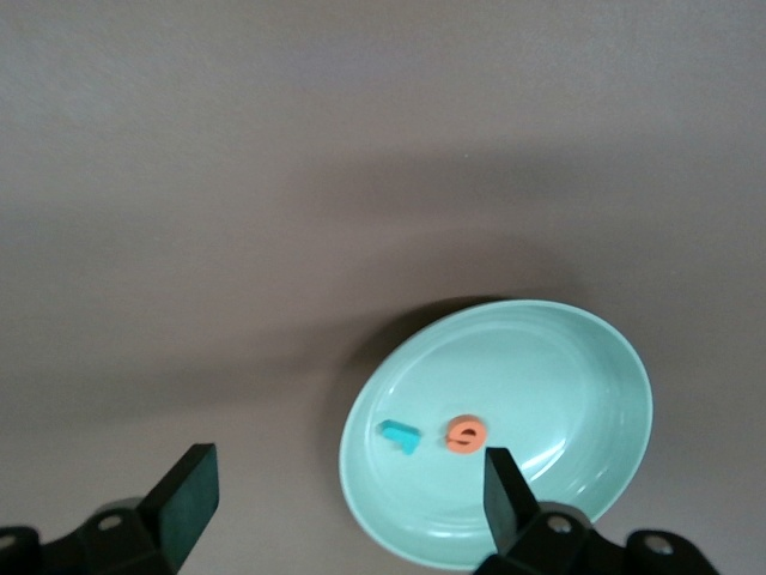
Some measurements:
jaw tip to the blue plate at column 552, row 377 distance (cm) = 18
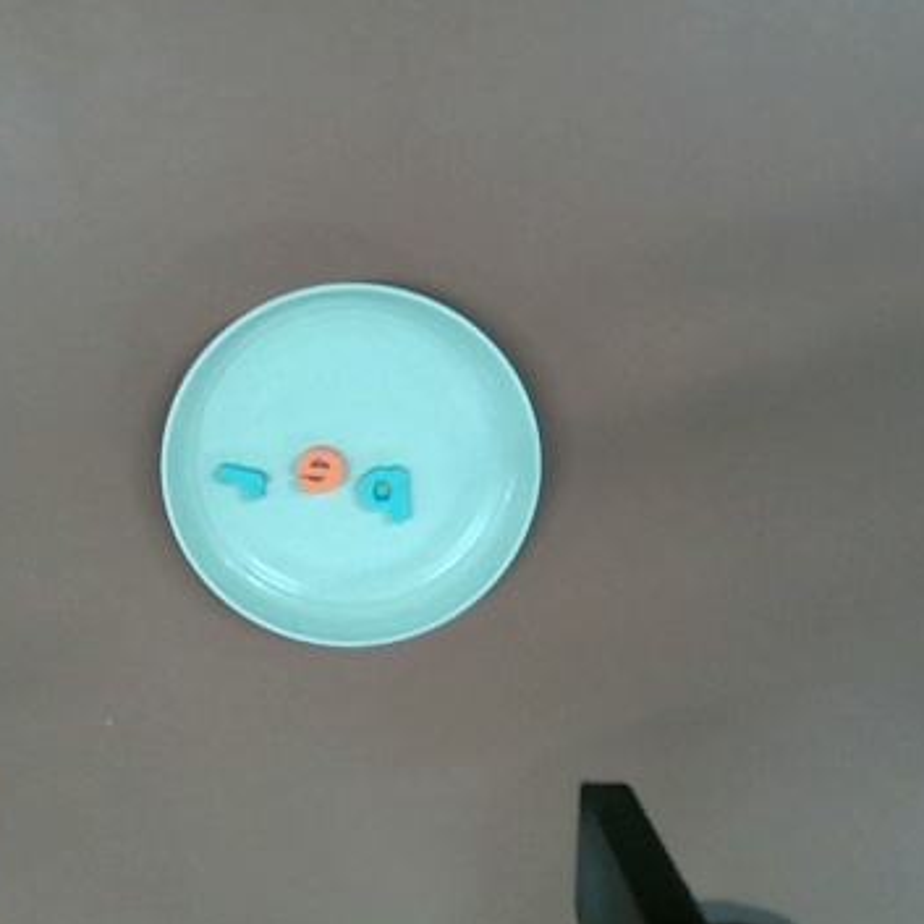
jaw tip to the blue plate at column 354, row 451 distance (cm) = 39
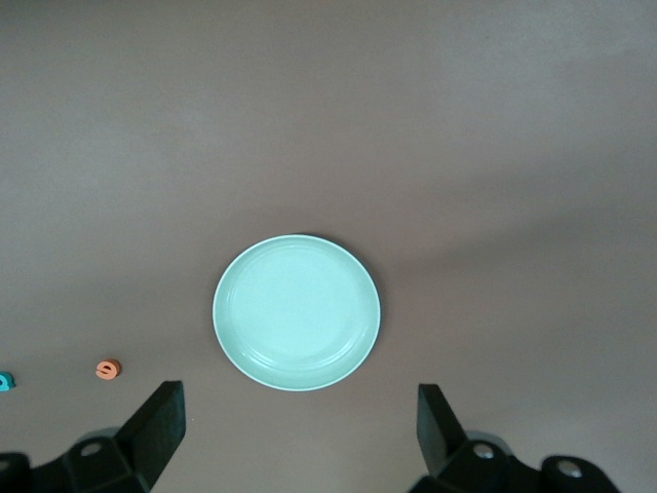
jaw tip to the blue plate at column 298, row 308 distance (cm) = 33
